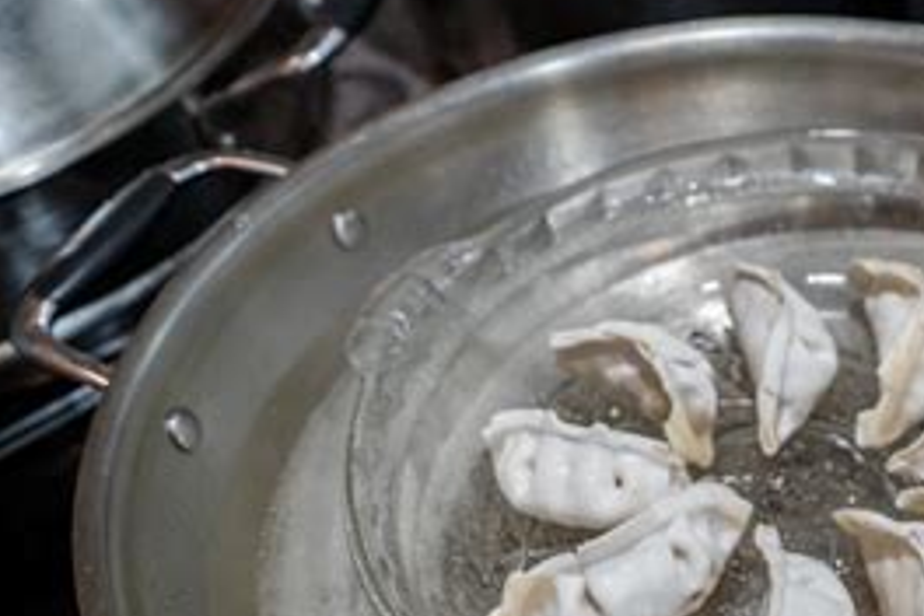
Query: Estimate depth: the pan handle at pixel (110, 250).
Result: approximately 0.787 m
Query: Find the depth of the point at (204, 358).
Result: approximately 0.748 m
Query: Depth reading at the point at (820, 376)?
Result: approximately 0.761 m
Query: is the camera less than 0.56 m away from the point at (498, 110)
Reply YES or NO.
Result: NO
Query: please estimate depth for the point at (327, 575)
Result: approximately 0.736 m
